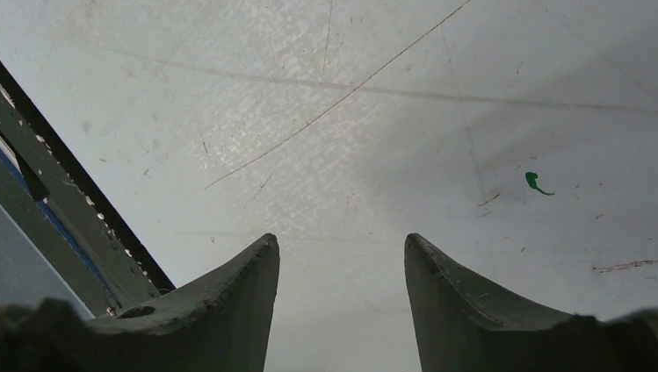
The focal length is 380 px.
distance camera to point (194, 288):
92 mm
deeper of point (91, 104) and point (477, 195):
Point (91, 104)
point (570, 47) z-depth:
118 mm
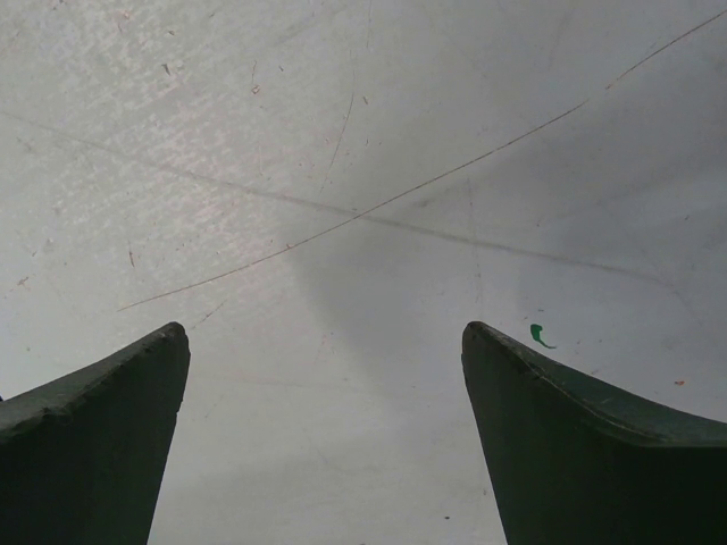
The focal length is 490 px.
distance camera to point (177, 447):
229 mm
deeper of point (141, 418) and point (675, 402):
Point (675, 402)
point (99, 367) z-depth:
101 mm
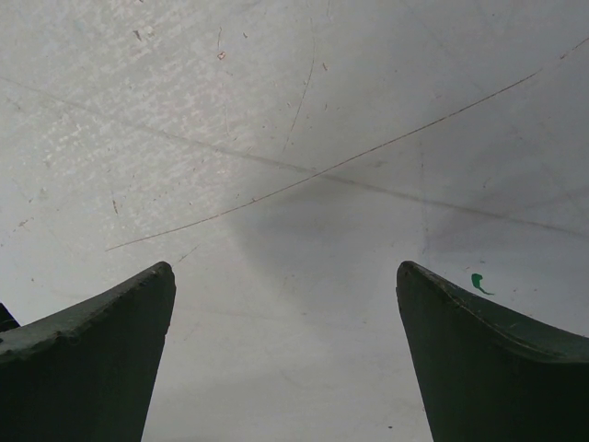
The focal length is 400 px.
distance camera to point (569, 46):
120 mm
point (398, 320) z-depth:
177 mm
